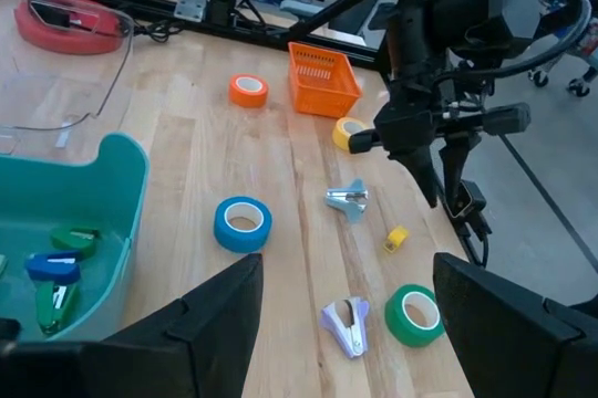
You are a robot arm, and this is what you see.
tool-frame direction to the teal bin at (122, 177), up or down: down
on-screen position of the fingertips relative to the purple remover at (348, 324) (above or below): above
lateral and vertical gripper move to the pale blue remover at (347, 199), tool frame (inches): right 1.3, then down 4.0
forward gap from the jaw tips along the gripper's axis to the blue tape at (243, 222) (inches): 10.7
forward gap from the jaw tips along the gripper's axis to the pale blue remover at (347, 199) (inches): 13.6
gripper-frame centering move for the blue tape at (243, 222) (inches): left 3.5, then down 4.0
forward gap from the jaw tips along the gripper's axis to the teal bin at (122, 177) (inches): 7.8
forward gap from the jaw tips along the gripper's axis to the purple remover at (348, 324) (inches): 7.7
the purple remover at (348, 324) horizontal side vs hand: right
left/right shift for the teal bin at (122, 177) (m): left 0.175
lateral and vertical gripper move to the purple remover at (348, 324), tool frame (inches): right 0.9, then down 7.0
